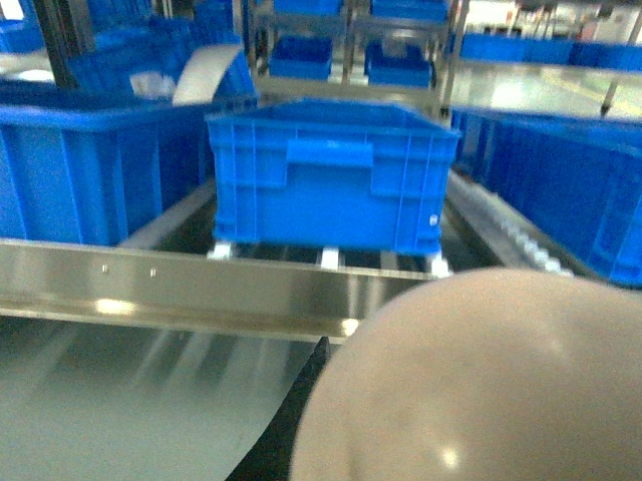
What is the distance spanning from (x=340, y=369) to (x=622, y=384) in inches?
1.87

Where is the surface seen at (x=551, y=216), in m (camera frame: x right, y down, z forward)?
(0.369, -0.054, 0.664)

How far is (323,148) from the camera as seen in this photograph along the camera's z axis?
0.473 meters

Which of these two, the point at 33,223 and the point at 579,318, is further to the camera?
the point at 33,223

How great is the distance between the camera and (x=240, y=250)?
558mm

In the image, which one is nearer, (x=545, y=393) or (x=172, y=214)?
(x=545, y=393)

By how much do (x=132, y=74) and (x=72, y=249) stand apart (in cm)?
57.4

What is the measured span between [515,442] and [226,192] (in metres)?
0.496

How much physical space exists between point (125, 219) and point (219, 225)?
11.3 cm

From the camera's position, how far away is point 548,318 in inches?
2.95

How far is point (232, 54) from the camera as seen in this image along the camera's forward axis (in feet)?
2.649

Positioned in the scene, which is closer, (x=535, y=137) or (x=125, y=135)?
(x=125, y=135)

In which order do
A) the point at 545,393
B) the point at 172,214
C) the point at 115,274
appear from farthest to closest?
the point at 172,214 > the point at 115,274 > the point at 545,393

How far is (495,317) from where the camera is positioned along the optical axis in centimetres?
7.6

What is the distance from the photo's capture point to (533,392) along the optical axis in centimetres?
6.4

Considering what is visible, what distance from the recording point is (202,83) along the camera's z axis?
0.798 m

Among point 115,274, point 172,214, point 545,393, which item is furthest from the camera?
point 172,214

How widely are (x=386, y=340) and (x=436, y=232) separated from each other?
0.474m

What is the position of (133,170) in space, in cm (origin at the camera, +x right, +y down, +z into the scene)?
(-24.7, -10.0, 50.8)

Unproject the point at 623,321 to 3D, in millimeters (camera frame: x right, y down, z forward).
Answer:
(54, 13, 74)

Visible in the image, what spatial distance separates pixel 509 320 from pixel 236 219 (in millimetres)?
482

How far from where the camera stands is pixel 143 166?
0.530 m

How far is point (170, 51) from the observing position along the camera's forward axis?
84.2 cm
